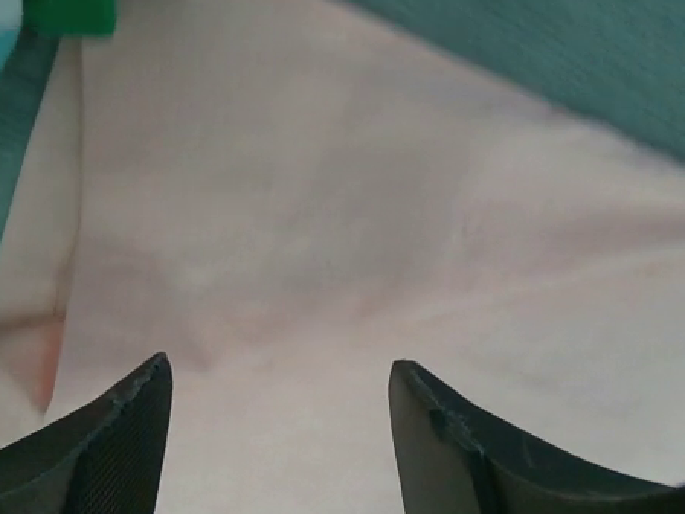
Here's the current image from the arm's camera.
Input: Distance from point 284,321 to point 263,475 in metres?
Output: 0.065 m
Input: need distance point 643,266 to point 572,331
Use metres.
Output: 0.036 m
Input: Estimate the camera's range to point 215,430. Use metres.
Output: 0.225 m
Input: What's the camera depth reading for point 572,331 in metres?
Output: 0.241 m
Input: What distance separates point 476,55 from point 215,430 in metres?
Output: 0.166 m
